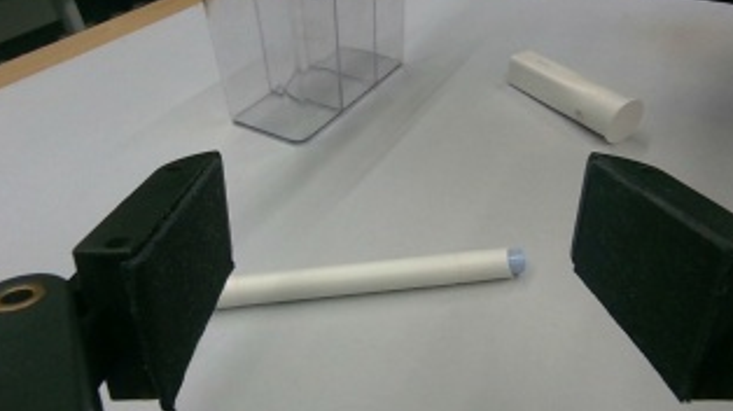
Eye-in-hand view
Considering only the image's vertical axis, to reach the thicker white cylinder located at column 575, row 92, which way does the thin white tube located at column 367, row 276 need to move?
up

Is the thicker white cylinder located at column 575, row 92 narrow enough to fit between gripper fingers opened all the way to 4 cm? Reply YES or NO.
YES

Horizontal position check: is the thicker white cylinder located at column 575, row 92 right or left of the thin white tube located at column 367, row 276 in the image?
right

